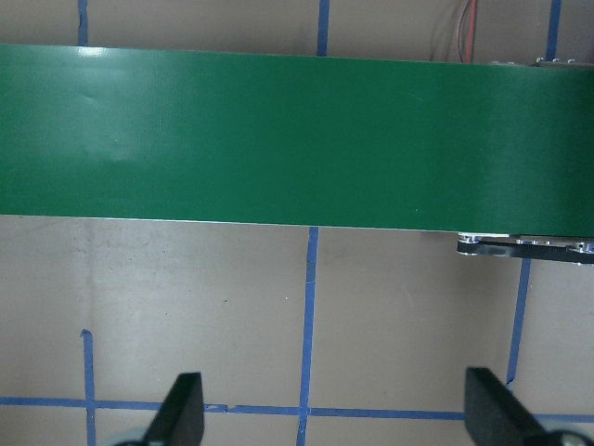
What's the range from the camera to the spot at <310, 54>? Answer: 44.1cm
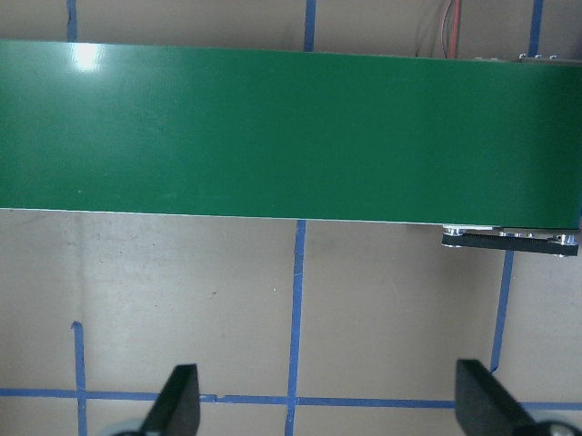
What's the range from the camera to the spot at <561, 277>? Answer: 48.7cm
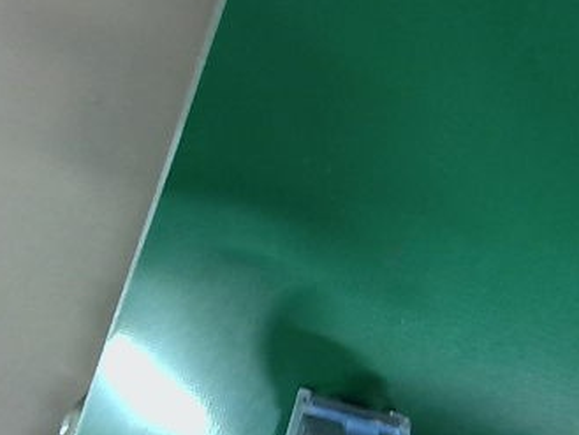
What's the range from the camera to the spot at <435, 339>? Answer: 22.1cm
